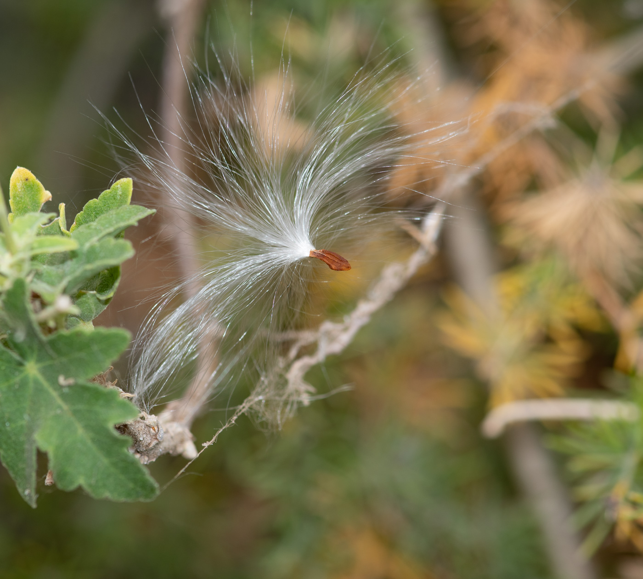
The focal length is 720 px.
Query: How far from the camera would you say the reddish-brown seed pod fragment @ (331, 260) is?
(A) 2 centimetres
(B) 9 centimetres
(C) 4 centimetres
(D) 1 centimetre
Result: B
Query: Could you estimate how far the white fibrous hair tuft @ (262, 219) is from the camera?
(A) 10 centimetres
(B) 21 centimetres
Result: A
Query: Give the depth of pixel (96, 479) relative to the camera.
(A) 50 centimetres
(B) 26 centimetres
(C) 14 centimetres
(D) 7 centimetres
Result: D
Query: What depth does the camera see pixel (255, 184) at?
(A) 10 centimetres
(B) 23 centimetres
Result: A
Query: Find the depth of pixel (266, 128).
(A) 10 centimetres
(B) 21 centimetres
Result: A
